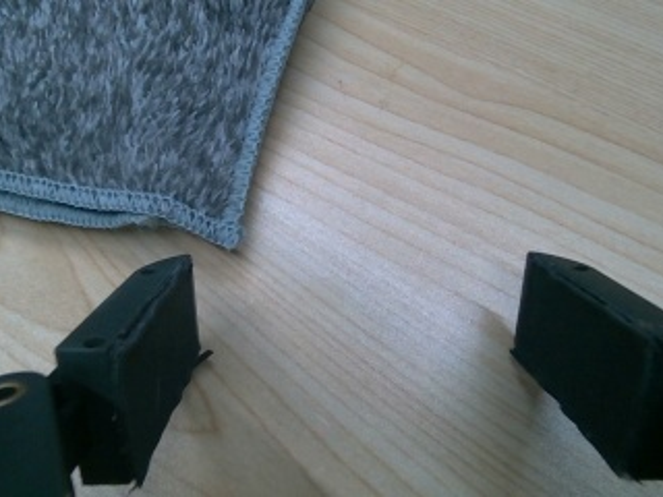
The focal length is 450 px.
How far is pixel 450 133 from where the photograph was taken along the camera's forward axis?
5.47 inches

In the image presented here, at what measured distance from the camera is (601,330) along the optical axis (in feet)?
0.227

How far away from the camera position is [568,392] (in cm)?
7.7

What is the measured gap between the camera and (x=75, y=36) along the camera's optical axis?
136 millimetres

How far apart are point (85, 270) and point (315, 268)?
2.40 inches

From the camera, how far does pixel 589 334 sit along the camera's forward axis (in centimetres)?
7.2

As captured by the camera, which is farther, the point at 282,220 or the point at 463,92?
the point at 463,92

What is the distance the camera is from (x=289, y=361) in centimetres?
10.7

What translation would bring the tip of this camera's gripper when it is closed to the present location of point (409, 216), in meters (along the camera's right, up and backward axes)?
(0.016, 0.015, -0.013)

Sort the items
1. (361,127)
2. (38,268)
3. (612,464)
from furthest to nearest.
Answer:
(361,127)
(38,268)
(612,464)

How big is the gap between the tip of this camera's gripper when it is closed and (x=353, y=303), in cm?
0.8

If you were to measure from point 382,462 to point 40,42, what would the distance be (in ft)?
0.500

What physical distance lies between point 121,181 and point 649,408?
0.125 m

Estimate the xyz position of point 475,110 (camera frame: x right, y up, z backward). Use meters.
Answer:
(0.046, 0.044, -0.144)

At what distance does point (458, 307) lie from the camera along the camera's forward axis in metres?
0.113

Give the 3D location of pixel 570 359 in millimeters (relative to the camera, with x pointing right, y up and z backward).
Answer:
(40, -19, -76)

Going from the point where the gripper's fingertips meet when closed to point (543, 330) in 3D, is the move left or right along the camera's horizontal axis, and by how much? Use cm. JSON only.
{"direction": "right", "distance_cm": 3.3}

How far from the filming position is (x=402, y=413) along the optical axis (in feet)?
0.336

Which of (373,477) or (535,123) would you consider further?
(535,123)

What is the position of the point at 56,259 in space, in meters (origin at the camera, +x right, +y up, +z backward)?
(-0.074, -0.003, -0.118)

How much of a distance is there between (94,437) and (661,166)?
15.7 cm

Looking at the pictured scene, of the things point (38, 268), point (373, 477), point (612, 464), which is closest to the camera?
point (612, 464)

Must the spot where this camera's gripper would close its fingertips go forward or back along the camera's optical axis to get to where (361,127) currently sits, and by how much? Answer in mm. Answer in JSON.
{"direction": "forward", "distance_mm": 27}

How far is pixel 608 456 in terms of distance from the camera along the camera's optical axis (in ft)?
0.225

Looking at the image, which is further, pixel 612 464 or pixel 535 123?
pixel 535 123

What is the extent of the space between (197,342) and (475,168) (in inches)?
3.57

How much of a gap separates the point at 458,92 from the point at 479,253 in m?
0.060
